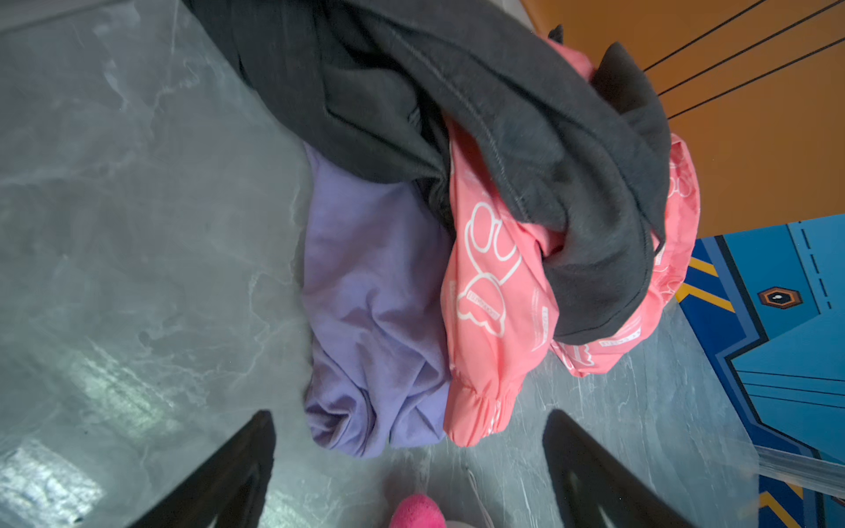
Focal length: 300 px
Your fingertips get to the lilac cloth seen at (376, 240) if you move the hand 0.022 m left, 0.015 m up and 0.109 m forward.
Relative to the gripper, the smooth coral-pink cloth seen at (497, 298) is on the right.
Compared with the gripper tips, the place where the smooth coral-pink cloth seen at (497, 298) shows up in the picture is higher.
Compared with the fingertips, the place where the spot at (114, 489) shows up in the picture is lower.
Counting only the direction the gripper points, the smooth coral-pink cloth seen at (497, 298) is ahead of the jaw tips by 0.067 m.
